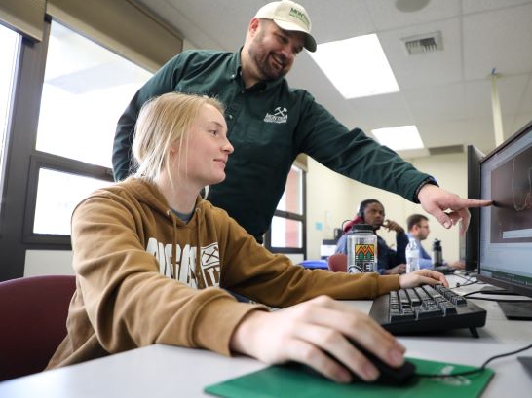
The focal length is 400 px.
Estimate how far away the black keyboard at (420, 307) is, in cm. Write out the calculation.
Edges: (370, 308), (486, 312)
True size ≈ 16.5 cm
Size in the image = sqrt((486 - 370)^2 + (312 - 308)^2) = 116 px
Distance from the camera = focal length * true size / size in the image = 400 * 16.5 / 116 = 56.9 cm
